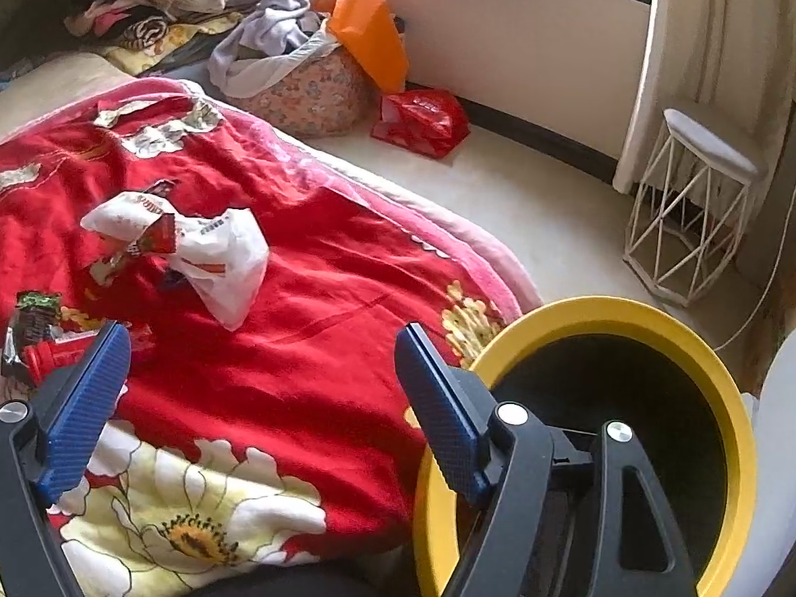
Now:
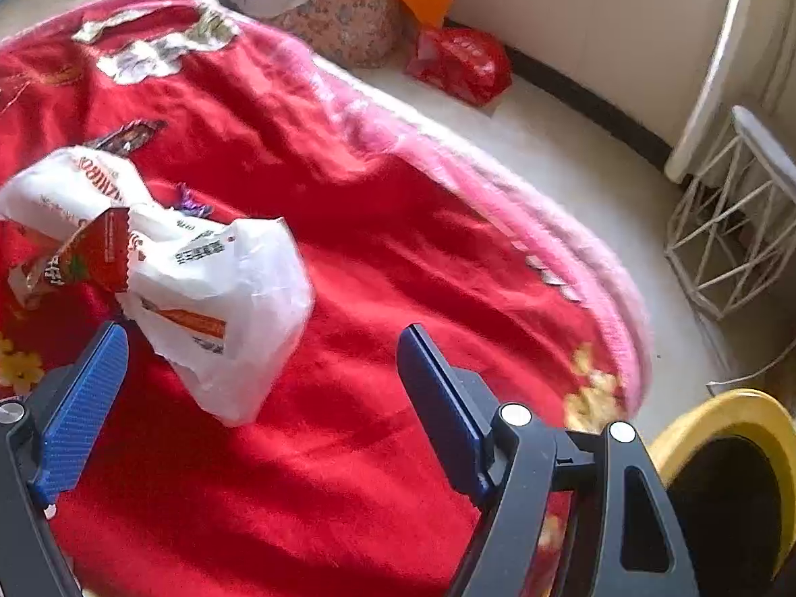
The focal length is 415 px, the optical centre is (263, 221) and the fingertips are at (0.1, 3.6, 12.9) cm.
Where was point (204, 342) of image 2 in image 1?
[214, 271]
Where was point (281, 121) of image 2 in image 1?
[253, 175]
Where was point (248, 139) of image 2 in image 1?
[233, 187]
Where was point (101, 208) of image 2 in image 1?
[157, 216]
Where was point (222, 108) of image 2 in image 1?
[215, 171]
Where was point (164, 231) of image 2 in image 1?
[191, 226]
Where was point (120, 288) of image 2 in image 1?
[172, 252]
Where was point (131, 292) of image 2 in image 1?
[177, 256]
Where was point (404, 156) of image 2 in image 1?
[331, 188]
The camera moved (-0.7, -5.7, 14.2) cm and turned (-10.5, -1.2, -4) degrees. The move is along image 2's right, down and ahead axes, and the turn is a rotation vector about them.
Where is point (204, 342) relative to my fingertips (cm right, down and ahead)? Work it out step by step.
In image 1: (214, 271)
Lens distortion: small
Corrected for the turn = (214, 271) rotated by (10.5, 1.2, 4) degrees = (222, 191)
Disparity in y = 191 - 342 = -151 px
Pixels from centre = 191 - 221 = -30 px
Depth = (focal length * move down - pixels from centre * move ahead) / disparity = (415 * (-5.7) - (-30) * 14.2) / (-151) = (-2365.5 - (-426)) / (-151) = -1939.5 / (-151) = 12.8 cm
Right of the camera: about -1.9 cm
Down from the camera: about 3.9 cm
From the fingertips = (right, down, depth) - fingertips = (-1.9, 3.9, 12.8) - (0.1, 3.6, 12.9) = (-2.0, 0.3, -0.1) cm
Between the fingers? yes
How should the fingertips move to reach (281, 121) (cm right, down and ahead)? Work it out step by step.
In image 1: (253, 175)
Lens distortion: too large to triangulate
Estimated depth: about 25.2 cm
Right of the camera = (x - centre x) * depth / focal length = (281 - 263) * 25.2 / 415 = 1.1 cm
Down from the camera = (y - centre y) * depth / focal length = (121 - 221) * 25.2 / 415 = -6.1 cm
From the fingertips = (right, down, depth) - fingertips = (1.1, -6.1, 25.2) - (0.1, 3.6, 12.9) = (1.0, -9.7, 12.3) cm
Between the fingers? no
